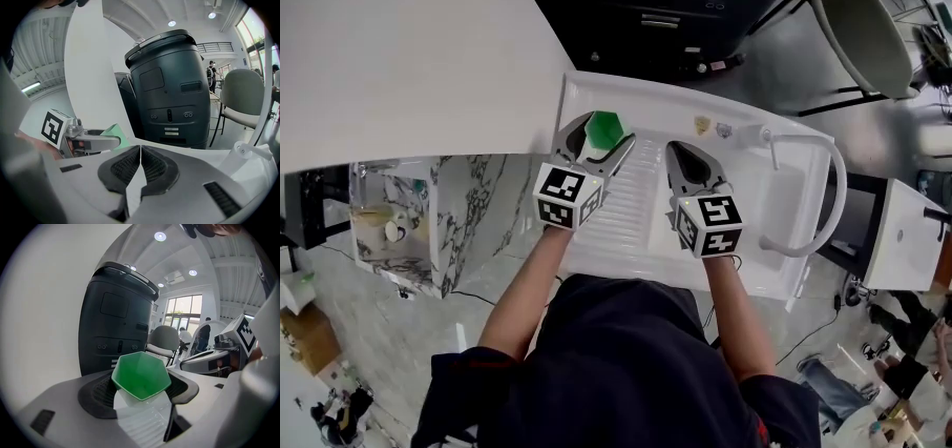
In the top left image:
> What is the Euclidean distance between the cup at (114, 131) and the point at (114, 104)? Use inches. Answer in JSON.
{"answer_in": 8.0}
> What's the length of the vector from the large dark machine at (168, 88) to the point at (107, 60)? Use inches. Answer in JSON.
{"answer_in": 14.6}
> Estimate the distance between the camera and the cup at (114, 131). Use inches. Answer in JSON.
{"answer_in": 5.9}
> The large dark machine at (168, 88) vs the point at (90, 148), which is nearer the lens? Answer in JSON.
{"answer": "point at (90, 148)"}
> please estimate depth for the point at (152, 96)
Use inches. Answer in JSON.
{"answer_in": 16.5}
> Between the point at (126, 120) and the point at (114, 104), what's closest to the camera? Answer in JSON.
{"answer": "point at (114, 104)"}
